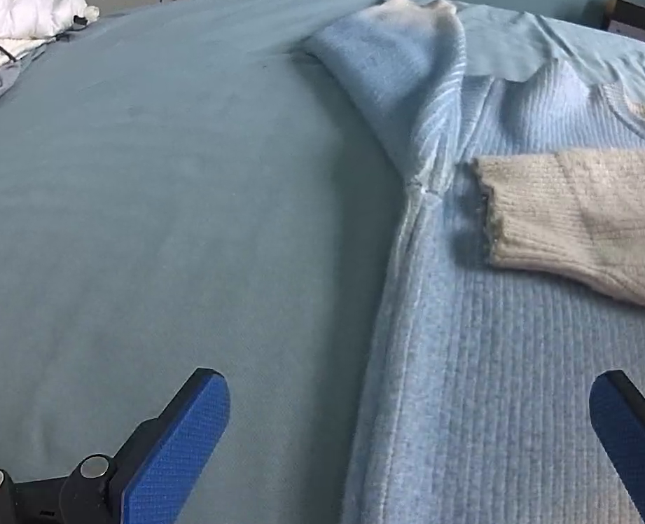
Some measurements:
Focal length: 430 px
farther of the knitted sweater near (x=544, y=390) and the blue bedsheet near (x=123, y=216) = the blue bedsheet
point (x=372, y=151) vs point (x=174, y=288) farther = point (x=372, y=151)
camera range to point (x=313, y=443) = 0.211 m
